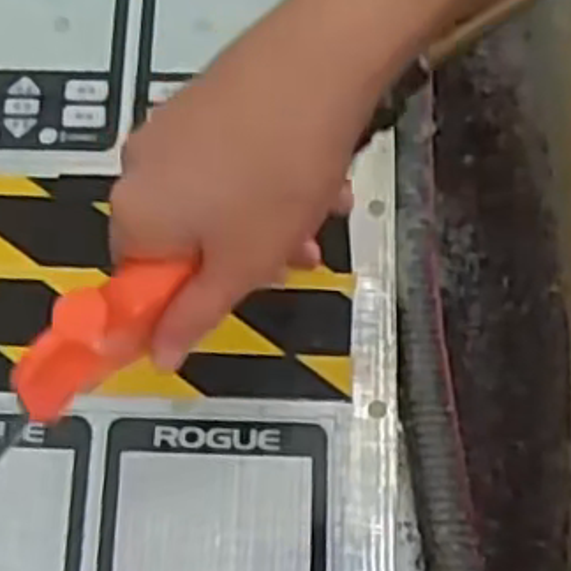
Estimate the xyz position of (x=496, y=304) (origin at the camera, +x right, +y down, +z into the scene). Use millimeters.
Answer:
(157, 14, 780)

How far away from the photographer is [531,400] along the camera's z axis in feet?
2.482

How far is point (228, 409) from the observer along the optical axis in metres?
0.551

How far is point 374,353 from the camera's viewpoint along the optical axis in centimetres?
56.6

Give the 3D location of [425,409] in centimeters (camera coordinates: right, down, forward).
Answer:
(7.6, 6.7, 56.9)

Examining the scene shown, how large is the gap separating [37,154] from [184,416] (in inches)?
6.99

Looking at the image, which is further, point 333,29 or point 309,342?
point 309,342

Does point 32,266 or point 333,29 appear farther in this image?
point 32,266

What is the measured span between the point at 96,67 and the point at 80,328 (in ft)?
0.964

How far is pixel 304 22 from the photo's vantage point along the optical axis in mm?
327

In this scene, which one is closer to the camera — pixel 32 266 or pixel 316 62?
pixel 316 62

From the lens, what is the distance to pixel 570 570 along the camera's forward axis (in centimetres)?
69.5

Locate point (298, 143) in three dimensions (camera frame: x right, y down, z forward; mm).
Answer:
(4, -45, 331)

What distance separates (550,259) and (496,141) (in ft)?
0.343

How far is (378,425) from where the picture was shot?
0.550m

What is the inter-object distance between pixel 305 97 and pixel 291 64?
1.2cm

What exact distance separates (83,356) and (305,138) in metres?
0.115

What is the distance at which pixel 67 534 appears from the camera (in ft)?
1.750

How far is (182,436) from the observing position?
54.8cm

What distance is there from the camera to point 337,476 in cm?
54.0

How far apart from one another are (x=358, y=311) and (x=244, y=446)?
0.320 ft
